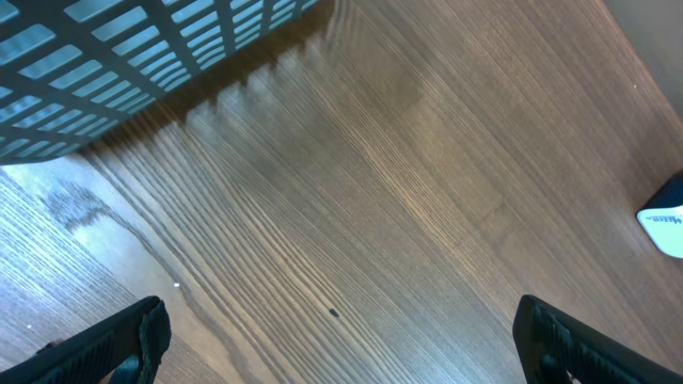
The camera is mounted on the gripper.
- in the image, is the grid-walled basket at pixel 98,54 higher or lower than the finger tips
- higher
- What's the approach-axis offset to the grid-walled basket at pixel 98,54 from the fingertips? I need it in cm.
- 12.3 cm
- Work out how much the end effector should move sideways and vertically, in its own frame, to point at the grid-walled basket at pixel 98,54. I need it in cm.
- left 12.7 cm, up 5.8 cm
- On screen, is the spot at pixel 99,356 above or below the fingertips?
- below
